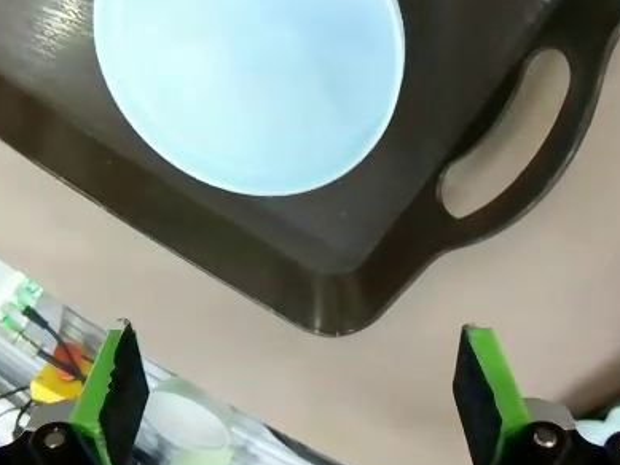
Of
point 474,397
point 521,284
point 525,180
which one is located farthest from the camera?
point 521,284

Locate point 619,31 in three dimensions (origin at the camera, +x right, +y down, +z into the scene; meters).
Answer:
(0.109, -0.068, 0.174)

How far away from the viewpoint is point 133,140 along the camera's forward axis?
0.981ft

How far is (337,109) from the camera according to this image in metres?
0.192

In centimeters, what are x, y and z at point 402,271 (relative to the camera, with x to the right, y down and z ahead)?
(4.4, 1.9, 27.2)

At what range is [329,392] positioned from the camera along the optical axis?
37.8cm

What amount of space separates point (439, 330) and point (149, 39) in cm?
21.7

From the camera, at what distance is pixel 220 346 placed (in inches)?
15.18

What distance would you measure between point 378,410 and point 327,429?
0.169ft

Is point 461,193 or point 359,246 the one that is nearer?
point 461,193

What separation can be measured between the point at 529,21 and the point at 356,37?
81 millimetres

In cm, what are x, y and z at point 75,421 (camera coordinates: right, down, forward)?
(-4.5, 3.8, 10.4)

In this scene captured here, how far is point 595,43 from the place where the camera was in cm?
18.3

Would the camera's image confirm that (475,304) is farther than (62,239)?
No

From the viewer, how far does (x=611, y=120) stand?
21.9cm

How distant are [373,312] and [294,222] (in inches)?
2.43

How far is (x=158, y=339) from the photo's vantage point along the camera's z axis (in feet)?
1.328

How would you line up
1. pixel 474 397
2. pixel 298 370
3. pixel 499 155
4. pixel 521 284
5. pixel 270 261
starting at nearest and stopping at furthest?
1. pixel 474 397
2. pixel 499 155
3. pixel 521 284
4. pixel 270 261
5. pixel 298 370

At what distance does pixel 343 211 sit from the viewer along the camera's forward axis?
28.5cm

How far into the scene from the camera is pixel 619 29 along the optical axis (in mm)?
174

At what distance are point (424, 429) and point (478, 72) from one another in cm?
24.9

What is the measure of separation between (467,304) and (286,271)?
9.9cm

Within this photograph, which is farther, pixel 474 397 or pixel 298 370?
pixel 298 370
